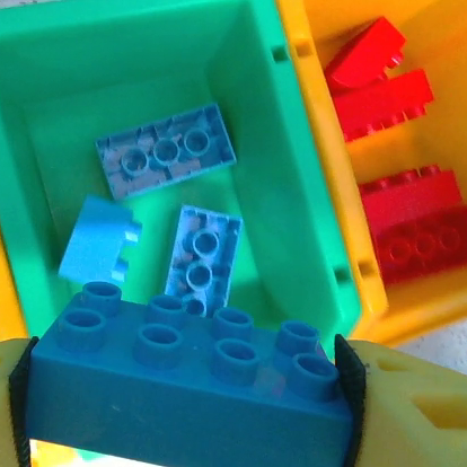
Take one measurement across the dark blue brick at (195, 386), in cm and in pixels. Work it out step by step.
Physical size ~ 5.8 cm
Edges: (33, 353), (353, 419)
Size in the image = sqrt((353 - 33)**2 + (419 - 353)**2) = 327 px
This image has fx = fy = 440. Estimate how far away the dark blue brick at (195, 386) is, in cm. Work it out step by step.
Distance from the camera = focal length * physical size / size in the image = 440 * 5.8 / 327 = 7.8 cm
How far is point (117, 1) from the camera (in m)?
0.160
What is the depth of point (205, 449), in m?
0.077
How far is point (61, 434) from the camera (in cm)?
8.2
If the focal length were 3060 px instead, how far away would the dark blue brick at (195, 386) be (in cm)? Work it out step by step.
Distance from the camera = focal length * physical size / size in the image = 3060 * 5.8 / 327 = 54.3 cm
